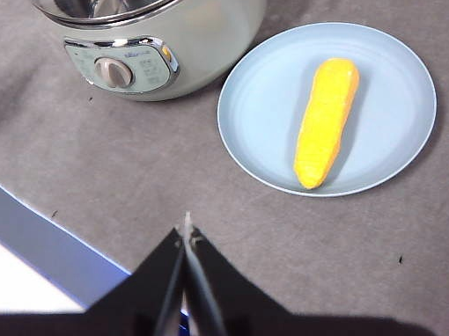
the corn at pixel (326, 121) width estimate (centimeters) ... 3.6
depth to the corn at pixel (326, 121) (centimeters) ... 35.9
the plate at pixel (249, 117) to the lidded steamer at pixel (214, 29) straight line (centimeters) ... 9.8
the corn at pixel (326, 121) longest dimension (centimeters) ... 13.2
